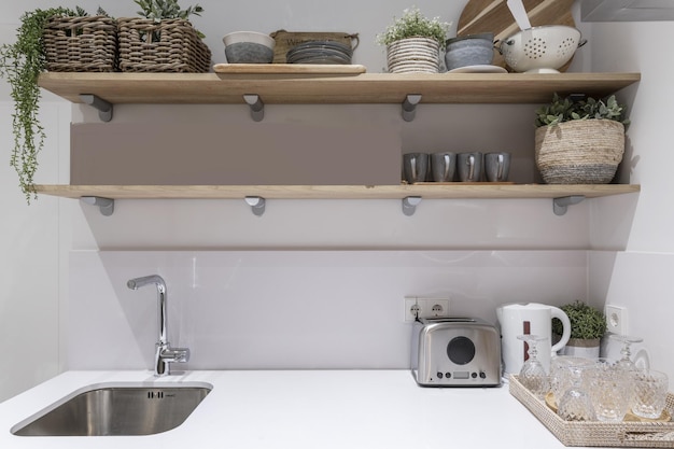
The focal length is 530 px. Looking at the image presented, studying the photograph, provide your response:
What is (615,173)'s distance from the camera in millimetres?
1704

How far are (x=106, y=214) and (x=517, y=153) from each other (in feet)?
4.71

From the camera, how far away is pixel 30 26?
1.54m

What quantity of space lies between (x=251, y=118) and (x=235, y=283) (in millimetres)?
572

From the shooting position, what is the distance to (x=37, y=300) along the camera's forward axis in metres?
2.09

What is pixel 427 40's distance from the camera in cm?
162

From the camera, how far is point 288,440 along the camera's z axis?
1217 mm

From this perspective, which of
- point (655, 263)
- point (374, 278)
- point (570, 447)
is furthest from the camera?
point (374, 278)

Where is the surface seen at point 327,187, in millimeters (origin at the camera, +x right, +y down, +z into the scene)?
(-27, -106, 1550)

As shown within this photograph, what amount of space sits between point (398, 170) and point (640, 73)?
769mm

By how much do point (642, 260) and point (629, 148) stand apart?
0.36 meters

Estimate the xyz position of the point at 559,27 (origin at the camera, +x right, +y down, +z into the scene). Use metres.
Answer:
(0.67, -0.60, 1.61)

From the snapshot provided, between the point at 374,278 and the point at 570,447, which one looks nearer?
the point at 570,447

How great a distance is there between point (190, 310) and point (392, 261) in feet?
2.32

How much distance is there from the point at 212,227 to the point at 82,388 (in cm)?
63

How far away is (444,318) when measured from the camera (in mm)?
1697

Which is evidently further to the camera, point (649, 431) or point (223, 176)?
point (223, 176)

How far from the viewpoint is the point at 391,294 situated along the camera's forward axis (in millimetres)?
1812

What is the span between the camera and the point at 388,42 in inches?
65.7

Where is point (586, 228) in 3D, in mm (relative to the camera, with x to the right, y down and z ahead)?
(864, 15, 1849)

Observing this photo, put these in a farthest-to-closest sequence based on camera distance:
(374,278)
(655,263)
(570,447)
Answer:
(374,278), (655,263), (570,447)

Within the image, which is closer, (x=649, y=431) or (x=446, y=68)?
(x=649, y=431)

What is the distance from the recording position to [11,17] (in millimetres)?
1880
